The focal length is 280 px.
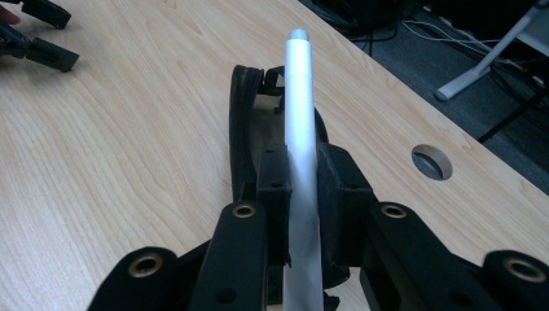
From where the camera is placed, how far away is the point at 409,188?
297 mm

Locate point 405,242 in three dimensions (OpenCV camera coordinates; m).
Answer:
(0.029, 0.019, 0.061)

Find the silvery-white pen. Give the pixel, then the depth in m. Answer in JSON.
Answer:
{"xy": [301, 141], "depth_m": 0.110}

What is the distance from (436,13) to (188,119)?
2.246 meters

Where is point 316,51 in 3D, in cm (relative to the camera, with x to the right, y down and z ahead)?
(6.2, -15.1, 40.8)

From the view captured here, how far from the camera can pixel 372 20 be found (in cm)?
158.6

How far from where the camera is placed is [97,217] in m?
0.227

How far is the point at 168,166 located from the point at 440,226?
10.68 inches

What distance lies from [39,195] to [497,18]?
233.2 cm

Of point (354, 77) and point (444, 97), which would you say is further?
point (444, 97)

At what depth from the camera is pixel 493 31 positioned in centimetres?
175.6

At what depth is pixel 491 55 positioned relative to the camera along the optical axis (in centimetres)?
147.8

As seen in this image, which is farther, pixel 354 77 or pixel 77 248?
pixel 354 77

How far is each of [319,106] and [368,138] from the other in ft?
0.226

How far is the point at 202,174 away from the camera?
265 millimetres

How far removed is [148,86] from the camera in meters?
0.315

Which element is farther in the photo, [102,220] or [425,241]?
[102,220]

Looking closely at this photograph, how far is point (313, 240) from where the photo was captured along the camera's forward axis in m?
0.096

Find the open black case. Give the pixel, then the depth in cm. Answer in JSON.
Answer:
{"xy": [249, 122], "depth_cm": 22.5}
